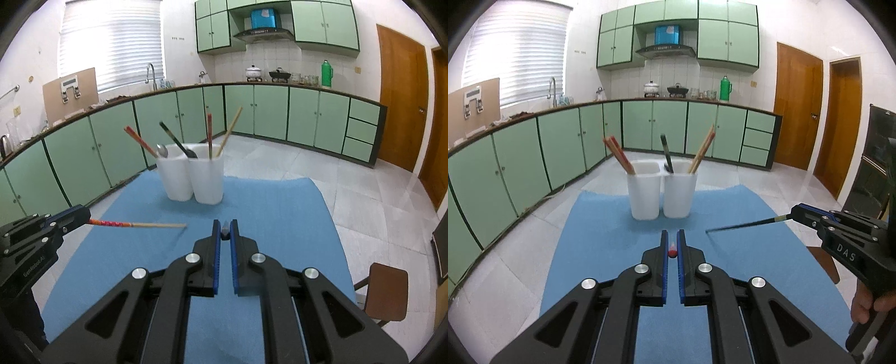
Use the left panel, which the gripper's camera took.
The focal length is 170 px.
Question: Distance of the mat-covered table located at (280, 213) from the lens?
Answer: approximately 0.366m

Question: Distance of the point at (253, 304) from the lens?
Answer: approximately 0.205m

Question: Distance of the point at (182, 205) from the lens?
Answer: approximately 0.405m

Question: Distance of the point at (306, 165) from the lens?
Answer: approximately 1.592m

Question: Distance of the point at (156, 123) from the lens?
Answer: approximately 1.520m

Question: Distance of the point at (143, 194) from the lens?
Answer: approximately 0.450m

